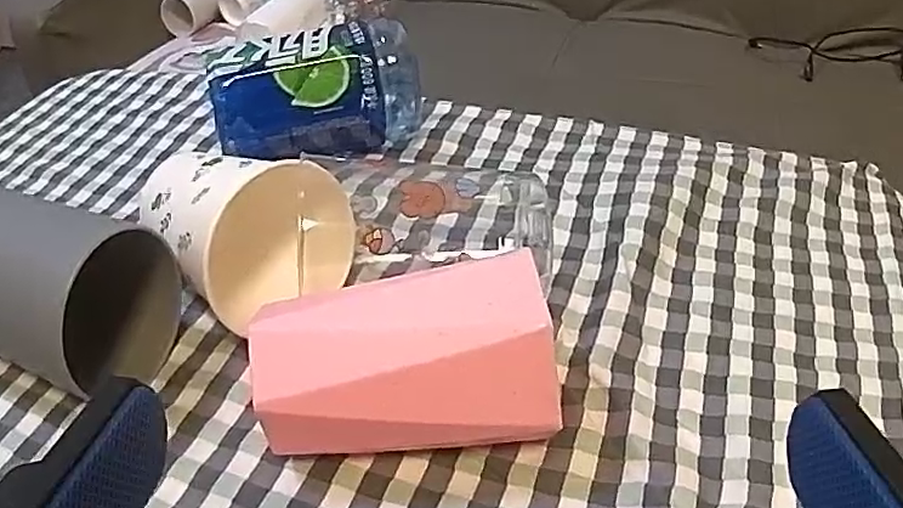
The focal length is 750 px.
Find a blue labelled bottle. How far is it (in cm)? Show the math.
Location: (342, 86)
Opposite edges: (212, 107), (419, 78)
Span in the image = √((419 - 212)² + (107 - 78)²) = 209 px
Real span ≈ 10.9 cm
Distance from the camera = focal length · real span / span in the image = 750 · 10.9 / 209 = 39.1 cm
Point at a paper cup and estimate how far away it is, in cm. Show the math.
Location: (254, 235)
Opposite edges: (185, 276), (322, 168)
Span in the image = √((322 - 185)² + (276 - 168)²) = 174 px
Real span ≈ 6.7 cm
Distance from the camera = focal length · real span / span in the image = 750 · 6.7 / 174 = 28.9 cm
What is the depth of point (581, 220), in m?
0.35
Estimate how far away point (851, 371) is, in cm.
26.8
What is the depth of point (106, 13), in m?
0.95
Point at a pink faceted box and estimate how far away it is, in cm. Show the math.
Location: (443, 355)
Opposite edges: (250, 375), (554, 340)
Span in the image = √((554 - 250)² + (375 - 340)²) = 306 px
Real span ≈ 9.4 cm
Distance from the camera = focal length · real span / span in the image = 750 · 9.4 / 306 = 23.0 cm
